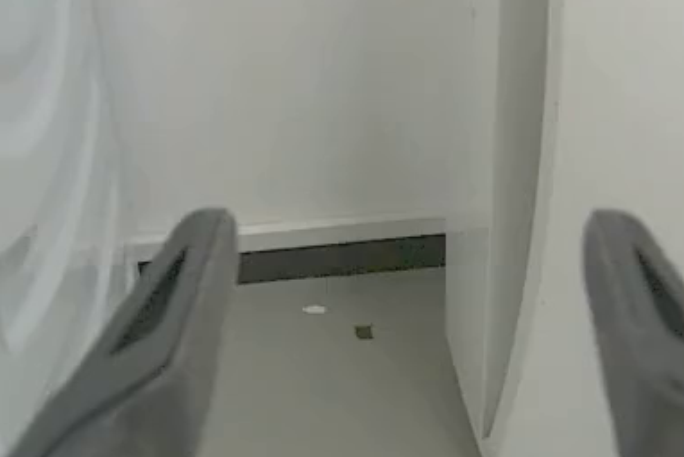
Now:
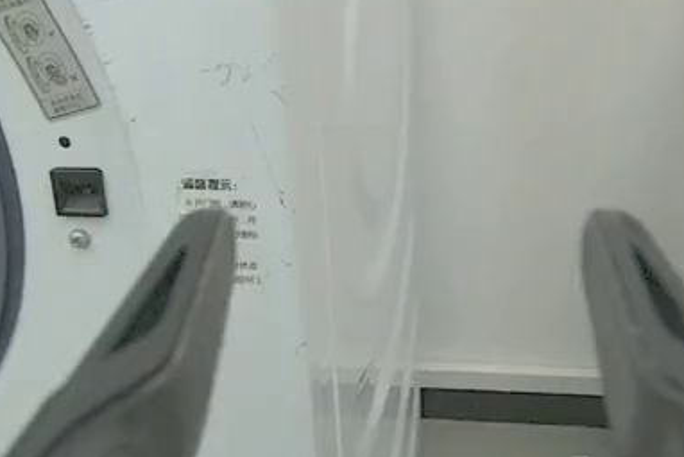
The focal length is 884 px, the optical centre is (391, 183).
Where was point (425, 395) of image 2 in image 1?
[140, 270]
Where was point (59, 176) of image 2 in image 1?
out of view
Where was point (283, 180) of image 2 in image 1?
out of view
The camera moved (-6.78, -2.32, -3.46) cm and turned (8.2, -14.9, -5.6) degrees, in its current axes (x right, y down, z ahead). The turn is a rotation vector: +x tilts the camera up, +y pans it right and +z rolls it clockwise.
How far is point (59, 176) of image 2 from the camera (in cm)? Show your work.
Match in image 1: out of view, so can't triangulate
Depth ~ 37.7 cm
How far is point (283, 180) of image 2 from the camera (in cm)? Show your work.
Match in image 1: out of view, so can't triangulate
Depth ~ 34.4 cm
